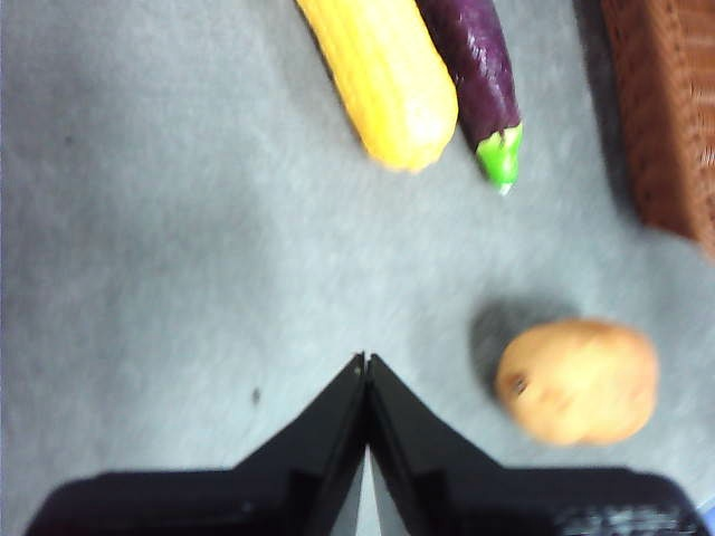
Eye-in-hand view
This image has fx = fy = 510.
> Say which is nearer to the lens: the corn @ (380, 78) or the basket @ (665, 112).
The corn is closer.
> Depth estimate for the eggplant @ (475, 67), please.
Looks like 243 millimeters.
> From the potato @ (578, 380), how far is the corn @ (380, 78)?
Somewhere around 152 millimeters.
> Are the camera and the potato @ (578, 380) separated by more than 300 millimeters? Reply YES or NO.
NO
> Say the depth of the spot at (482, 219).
270 millimeters or so.
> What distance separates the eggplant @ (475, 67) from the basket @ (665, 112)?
Around 143 millimeters, point to point.
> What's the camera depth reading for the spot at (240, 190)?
It's roughly 202 millimeters from the lens.
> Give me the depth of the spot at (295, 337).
206 millimeters.
